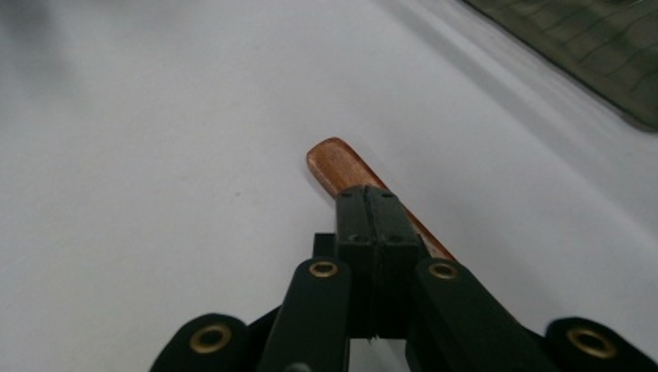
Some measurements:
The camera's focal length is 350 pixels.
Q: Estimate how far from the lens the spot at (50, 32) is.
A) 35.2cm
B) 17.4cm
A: B
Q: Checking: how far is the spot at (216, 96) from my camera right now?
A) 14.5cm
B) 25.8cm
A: A
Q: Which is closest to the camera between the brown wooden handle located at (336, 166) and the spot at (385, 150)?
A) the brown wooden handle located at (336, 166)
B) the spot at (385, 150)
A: A
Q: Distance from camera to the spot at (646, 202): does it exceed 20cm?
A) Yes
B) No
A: B
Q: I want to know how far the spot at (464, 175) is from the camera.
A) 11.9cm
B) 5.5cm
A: A
